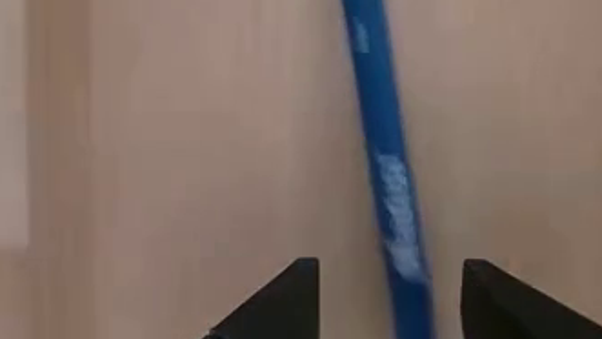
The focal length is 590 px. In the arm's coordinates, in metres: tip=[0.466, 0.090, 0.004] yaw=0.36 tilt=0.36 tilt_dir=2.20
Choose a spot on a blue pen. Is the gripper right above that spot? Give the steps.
Blue pen: at (408, 274)
Spot straight below the gripper: (397, 278)
Error right in the image ≈ 0.003 m
Error up in the image ≈ 0.001 m
Image right, in the arm's axes = (cos(yaw), sin(yaw)) = (cos(0.36), sin(0.36)) = (0.936, 0.352)
Image up, in the arm's axes = (-sin(yaw), cos(yaw)) = (-0.352, 0.936)
Move = error right * image right + error up * image up = 0.003 * (0.936, 0.352) + 0.001 * (-0.352, 0.936) = (0.002, 0.002) m
Target = tip + move = (0.466, 0.090) + (0.002, 0.002) = (0.468, 0.092) m
Length of the move = sqrt(0.002^2 + 0.002^2) = 0.003 m
Lined up (within 0.02 m)? 0.003 < 0.02, so yes
